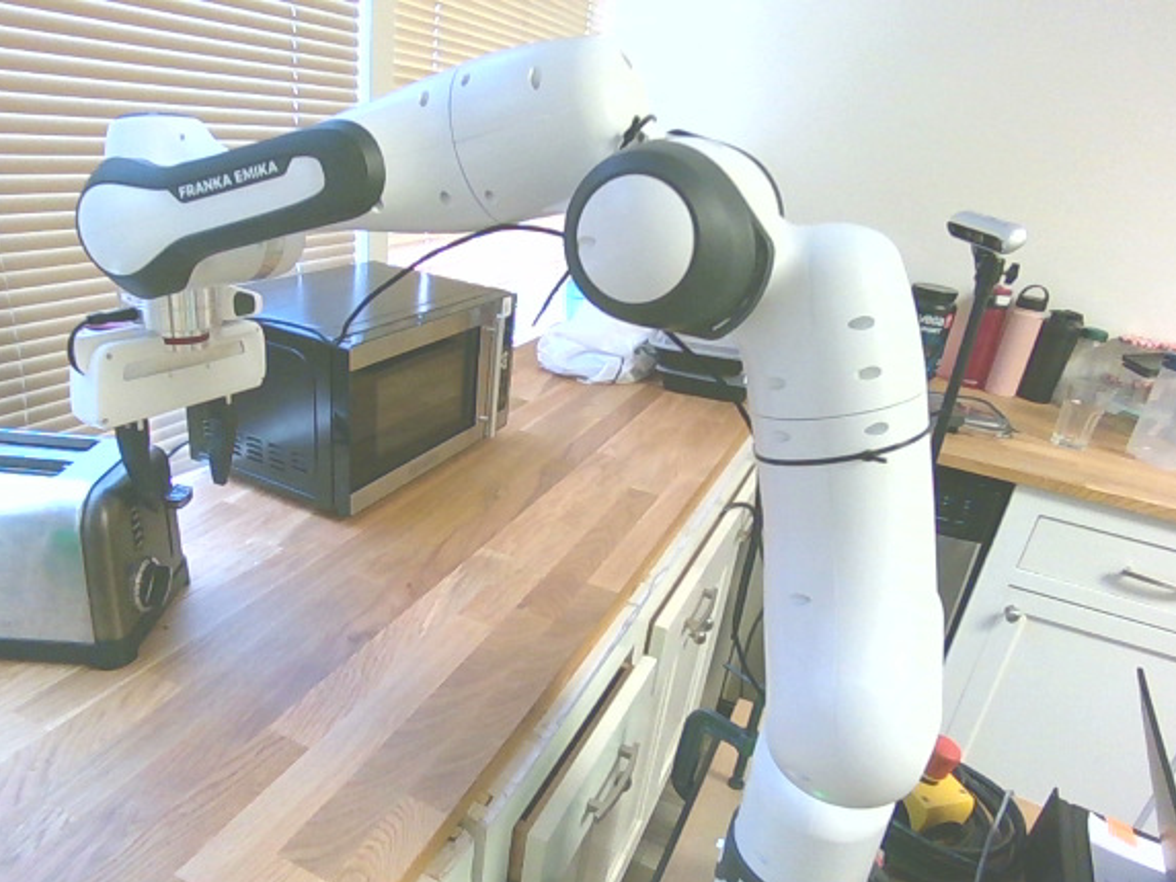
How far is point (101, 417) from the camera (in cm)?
70.4
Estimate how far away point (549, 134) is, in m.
0.503
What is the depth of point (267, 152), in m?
0.535
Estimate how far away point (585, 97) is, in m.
0.492
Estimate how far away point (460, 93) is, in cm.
52.0
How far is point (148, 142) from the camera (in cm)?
66.6
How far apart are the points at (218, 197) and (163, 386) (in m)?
0.258
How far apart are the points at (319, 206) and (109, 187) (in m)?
0.164
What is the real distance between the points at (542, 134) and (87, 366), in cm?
44.3
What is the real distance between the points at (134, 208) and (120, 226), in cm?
1.8
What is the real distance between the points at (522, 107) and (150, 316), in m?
0.407
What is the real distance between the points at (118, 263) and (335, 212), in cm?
17.9
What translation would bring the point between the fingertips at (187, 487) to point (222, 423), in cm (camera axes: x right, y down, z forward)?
3.3, -6.5, 0.6
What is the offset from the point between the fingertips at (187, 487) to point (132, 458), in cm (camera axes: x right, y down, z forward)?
-2.3, -2.7, -6.5
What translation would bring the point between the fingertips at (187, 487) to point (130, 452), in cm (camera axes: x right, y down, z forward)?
-2.3, -3.2, -6.9
